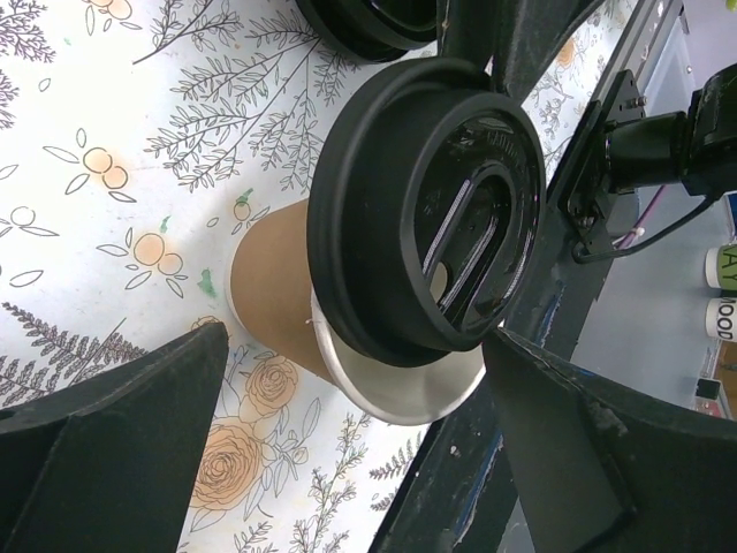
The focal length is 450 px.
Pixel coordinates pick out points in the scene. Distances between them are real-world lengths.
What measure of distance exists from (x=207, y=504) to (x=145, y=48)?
0.621 feet

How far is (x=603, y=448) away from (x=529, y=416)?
3.4 cm

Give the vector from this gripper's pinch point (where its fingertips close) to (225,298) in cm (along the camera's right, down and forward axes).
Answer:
(-5.7, -1.0, 4.8)

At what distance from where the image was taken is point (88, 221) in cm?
16.3

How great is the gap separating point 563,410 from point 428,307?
36 mm

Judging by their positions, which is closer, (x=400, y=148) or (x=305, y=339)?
(x=400, y=148)

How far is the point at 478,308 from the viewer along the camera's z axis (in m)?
0.130

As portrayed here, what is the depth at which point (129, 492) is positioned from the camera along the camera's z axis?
0.290 feet

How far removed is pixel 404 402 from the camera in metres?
0.135

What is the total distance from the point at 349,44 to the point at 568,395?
184 millimetres

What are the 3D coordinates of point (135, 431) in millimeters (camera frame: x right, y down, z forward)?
(-45, 30, 90)

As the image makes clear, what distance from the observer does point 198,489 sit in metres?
0.193

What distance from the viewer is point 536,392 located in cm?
10.7

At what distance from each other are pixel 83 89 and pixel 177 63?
38 millimetres

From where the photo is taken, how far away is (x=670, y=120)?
0.378m

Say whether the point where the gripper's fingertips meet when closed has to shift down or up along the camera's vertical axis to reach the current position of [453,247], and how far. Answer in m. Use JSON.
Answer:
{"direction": "up", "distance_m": 0.027}

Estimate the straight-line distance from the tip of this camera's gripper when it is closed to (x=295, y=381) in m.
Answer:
0.085

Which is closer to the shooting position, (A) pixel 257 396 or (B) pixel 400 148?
(B) pixel 400 148

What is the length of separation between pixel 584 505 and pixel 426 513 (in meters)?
0.233

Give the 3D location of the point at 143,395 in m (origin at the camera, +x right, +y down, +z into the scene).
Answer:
(-0.045, 0.024, 0.093)

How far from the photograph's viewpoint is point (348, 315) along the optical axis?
0.111 m

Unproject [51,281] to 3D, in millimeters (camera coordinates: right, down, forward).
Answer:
(-108, 0, 157)

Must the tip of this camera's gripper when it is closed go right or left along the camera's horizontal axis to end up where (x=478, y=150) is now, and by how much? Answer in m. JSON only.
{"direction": "right", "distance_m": 0.031}

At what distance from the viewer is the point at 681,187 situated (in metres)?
0.588

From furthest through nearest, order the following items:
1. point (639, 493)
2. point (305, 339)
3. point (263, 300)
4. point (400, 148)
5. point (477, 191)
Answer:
point (263, 300), point (305, 339), point (477, 191), point (400, 148), point (639, 493)

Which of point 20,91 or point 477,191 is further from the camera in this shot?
point 20,91

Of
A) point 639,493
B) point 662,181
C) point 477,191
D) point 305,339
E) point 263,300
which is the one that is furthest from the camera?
point 662,181
